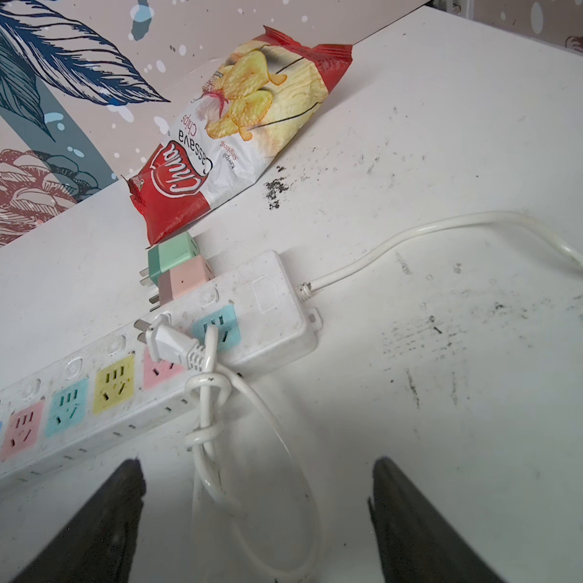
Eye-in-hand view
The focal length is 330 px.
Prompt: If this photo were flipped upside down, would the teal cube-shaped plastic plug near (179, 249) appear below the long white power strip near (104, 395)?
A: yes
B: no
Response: A

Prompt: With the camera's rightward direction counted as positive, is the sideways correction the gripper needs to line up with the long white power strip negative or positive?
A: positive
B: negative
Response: B

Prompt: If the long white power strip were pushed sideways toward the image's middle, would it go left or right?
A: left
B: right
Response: B

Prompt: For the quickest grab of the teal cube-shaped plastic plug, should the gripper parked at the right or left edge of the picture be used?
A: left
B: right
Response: A

